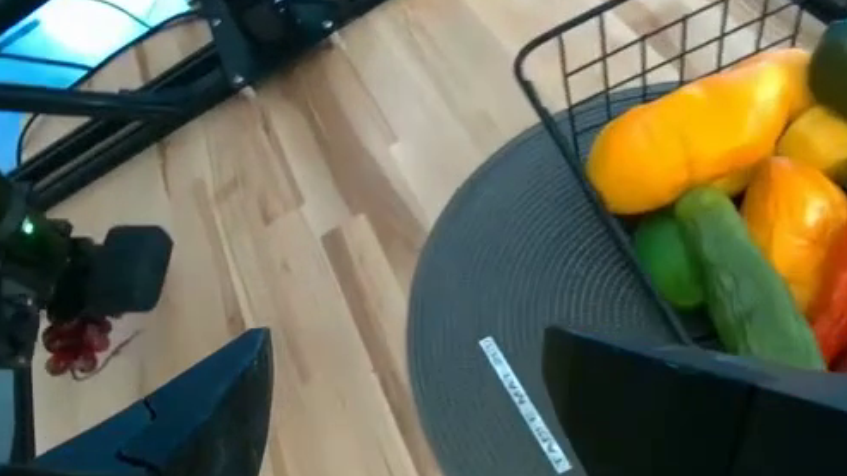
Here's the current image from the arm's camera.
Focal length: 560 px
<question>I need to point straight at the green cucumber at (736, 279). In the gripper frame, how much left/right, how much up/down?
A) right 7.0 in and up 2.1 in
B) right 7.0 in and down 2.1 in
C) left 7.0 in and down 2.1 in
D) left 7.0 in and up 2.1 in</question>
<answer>B)</answer>
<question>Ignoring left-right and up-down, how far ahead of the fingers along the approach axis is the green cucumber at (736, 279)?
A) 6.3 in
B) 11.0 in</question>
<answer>A)</answer>
